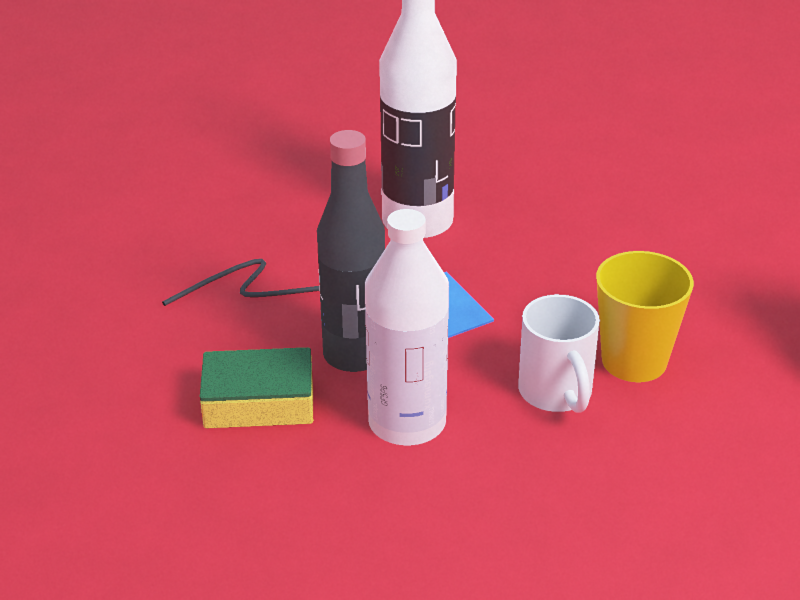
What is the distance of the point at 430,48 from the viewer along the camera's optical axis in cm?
132.5

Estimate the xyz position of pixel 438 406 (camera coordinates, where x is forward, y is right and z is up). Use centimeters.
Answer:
(118.6, 3.3, -9.2)

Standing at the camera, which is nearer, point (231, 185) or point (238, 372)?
point (238, 372)

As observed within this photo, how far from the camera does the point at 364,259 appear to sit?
47.21 inches

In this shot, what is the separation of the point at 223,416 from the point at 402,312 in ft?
0.675

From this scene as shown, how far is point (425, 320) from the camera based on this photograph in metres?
1.116

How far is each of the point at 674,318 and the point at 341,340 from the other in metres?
0.298

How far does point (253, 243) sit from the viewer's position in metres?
1.438

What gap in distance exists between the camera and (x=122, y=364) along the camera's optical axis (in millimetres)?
1285

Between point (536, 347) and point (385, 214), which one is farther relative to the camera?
point (385, 214)

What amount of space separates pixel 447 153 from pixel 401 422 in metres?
0.336

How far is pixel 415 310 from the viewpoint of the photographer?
3.631 ft

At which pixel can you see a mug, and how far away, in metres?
(555, 361), 1.194 metres

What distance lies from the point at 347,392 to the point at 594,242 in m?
0.342

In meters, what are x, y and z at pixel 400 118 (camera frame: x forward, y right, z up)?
(1.360, 0.000, 0.179)

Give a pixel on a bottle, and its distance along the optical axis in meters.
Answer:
[347,253], 1.192 meters

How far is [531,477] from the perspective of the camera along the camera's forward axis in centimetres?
116.5

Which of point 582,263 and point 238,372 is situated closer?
point 238,372

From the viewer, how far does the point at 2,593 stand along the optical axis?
106.8 centimetres
